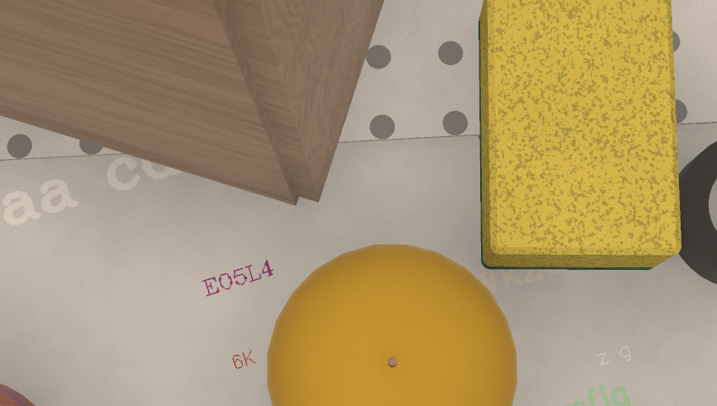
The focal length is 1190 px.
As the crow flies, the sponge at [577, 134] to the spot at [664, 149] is 28 millimeters.
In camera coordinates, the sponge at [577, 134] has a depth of 381 millimeters.
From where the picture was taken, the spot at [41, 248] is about 421 millimeters away.
